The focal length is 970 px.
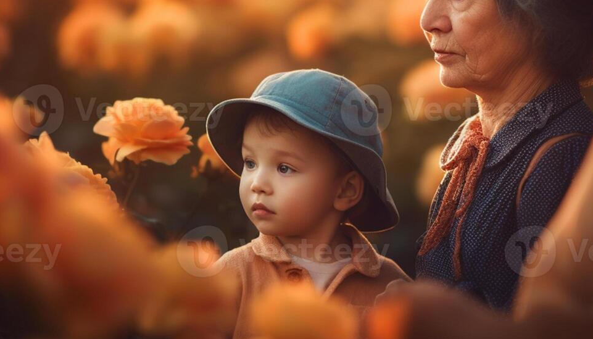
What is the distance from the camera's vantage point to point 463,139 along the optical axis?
2.22 m

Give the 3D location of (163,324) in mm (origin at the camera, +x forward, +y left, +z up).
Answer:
(979, 133, -155)

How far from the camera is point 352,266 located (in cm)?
223

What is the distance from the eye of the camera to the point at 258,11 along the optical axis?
3542 mm

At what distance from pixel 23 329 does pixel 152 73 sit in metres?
2.23

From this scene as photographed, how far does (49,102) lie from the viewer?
3034mm

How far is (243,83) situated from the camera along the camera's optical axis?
3.26 metres

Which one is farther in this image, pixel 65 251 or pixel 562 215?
pixel 562 215

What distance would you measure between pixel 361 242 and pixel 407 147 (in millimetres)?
958

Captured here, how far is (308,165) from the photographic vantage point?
2216 millimetres

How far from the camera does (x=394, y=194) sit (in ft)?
10.1

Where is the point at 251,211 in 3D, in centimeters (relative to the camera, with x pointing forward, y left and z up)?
(220, 10, -9)

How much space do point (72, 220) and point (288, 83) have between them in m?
1.42

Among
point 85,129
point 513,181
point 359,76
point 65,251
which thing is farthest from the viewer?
point 359,76

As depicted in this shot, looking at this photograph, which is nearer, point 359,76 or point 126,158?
point 126,158

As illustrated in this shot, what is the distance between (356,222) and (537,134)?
57 cm

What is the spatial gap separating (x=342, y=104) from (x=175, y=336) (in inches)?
50.8

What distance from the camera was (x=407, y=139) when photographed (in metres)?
3.26

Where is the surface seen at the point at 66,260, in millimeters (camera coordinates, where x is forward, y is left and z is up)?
(845, 198, -79)

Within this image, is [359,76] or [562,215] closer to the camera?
[562,215]

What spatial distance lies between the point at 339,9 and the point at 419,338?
288cm

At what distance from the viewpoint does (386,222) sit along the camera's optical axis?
2405 millimetres

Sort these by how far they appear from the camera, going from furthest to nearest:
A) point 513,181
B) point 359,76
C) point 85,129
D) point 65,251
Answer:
1. point 359,76
2. point 85,129
3. point 513,181
4. point 65,251
